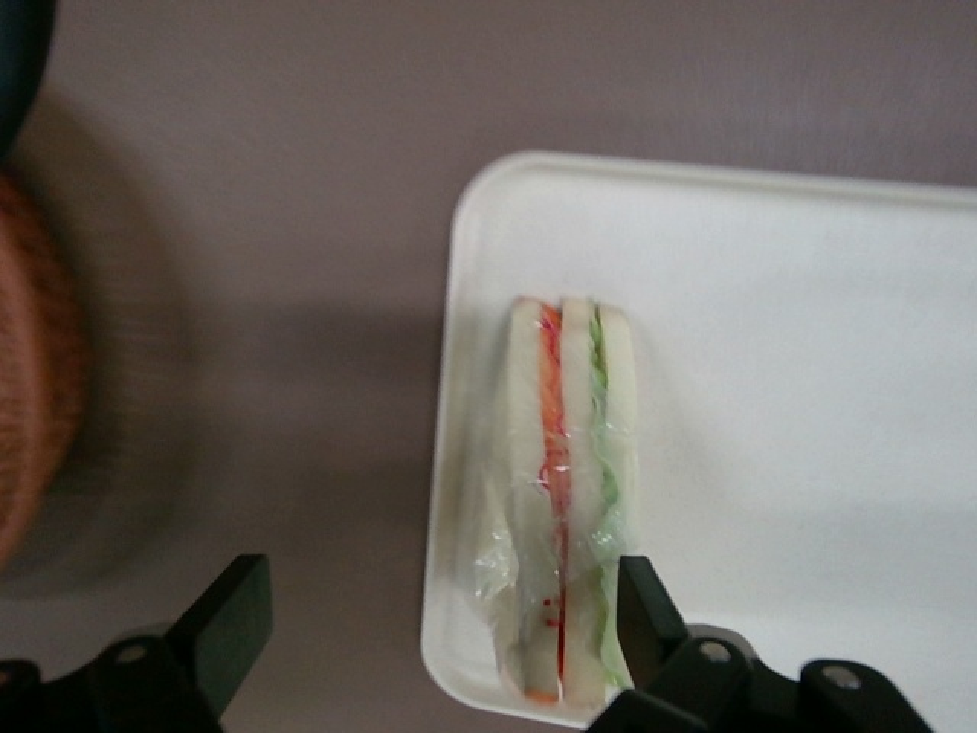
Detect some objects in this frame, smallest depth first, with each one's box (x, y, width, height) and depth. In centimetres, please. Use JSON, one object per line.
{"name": "wrapped sandwich", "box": [476, 298, 161, 409], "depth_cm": 20.9}
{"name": "brown woven basket", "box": [0, 176, 89, 391], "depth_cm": 24.4}
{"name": "white tray", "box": [421, 153, 556, 580], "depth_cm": 24.5}

